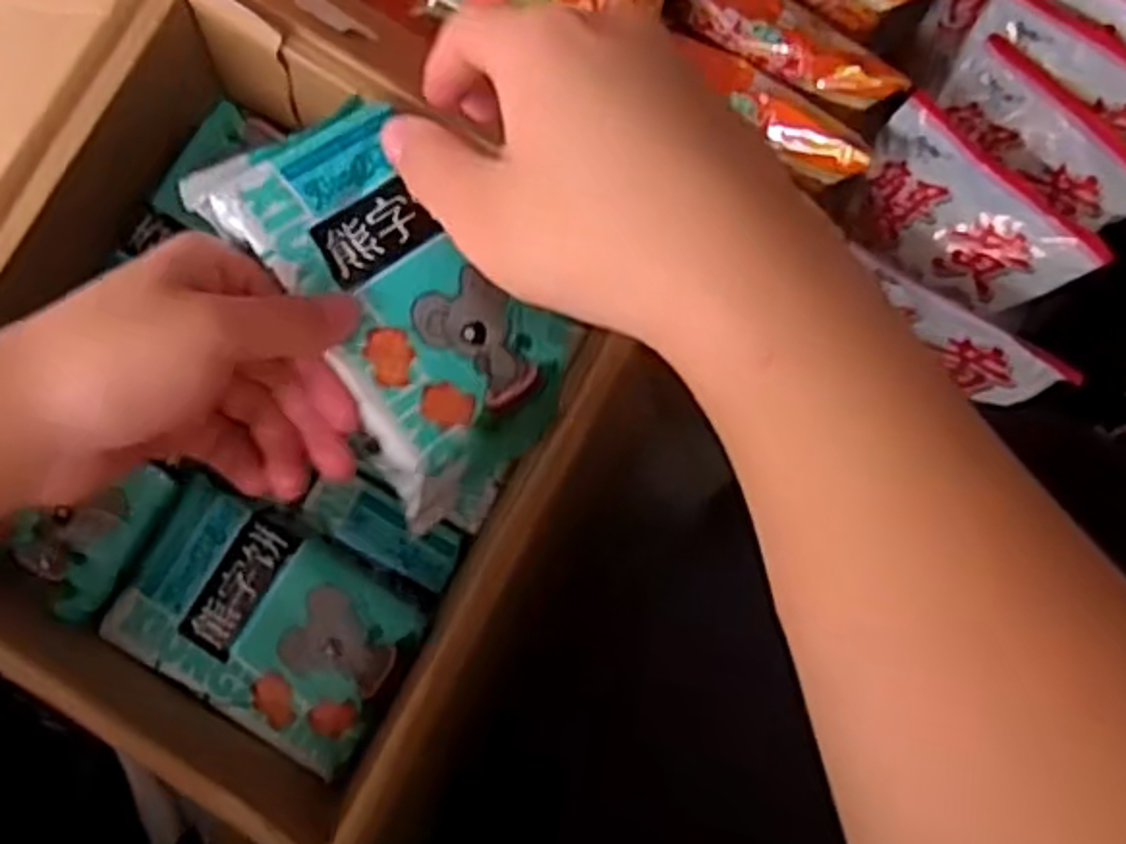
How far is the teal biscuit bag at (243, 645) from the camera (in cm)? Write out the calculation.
Edge pixels: (148, 546), (390, 697)
Physical size ~ 13.8 cm
Size in the image = sqrt((390 - 148)**2 + (697 - 546)**2) = 285 px
Focal length ~ 1080 px
Distance from the camera = focal length * physical size / size in the image = 1080 * 13.8 / 285 = 52.3 cm
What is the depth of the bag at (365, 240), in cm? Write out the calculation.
Edge pixels: (260, 145), (500, 484)
Physical size ~ 15.9 cm
Size in the image = sqrt((500 - 260)**2 + (484 - 145)**2) = 415 px
Distance from the camera = focal length * physical size / size in the image = 1080 * 15.9 / 415 = 41.4 cm
